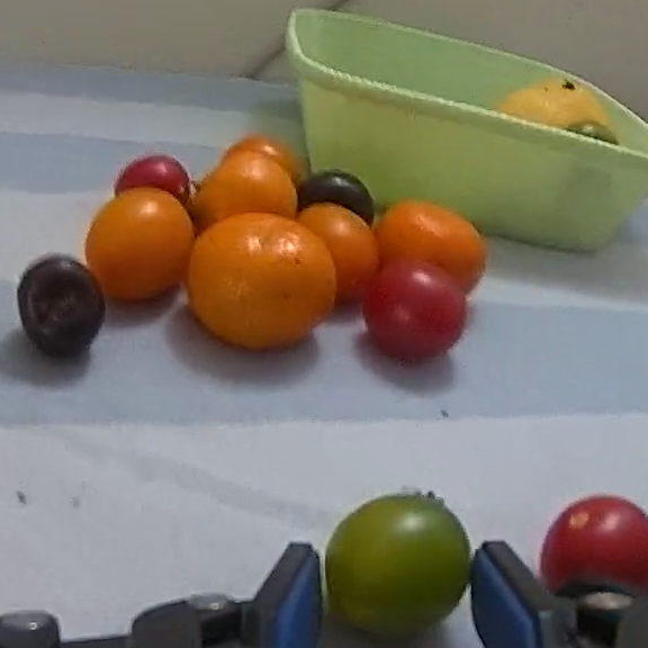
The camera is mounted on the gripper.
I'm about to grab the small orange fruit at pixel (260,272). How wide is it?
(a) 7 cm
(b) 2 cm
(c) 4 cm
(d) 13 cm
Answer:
(c)
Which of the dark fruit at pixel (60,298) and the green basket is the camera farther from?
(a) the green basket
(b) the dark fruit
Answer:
(a)
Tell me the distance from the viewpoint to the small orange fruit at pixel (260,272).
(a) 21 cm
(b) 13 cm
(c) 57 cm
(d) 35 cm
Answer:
(a)
